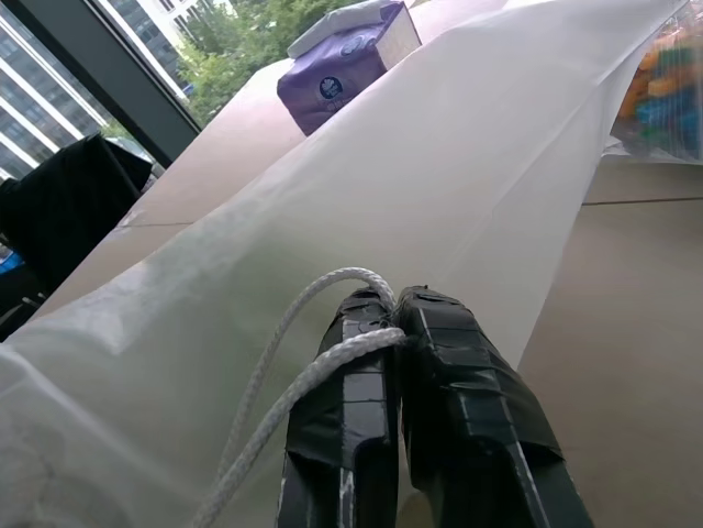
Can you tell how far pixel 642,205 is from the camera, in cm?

20.1

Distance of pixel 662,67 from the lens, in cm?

17.9

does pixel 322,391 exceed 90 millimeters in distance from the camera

No.

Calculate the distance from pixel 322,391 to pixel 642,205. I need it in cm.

20.5

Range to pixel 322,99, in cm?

37.2

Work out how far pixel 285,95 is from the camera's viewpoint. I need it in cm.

38.8

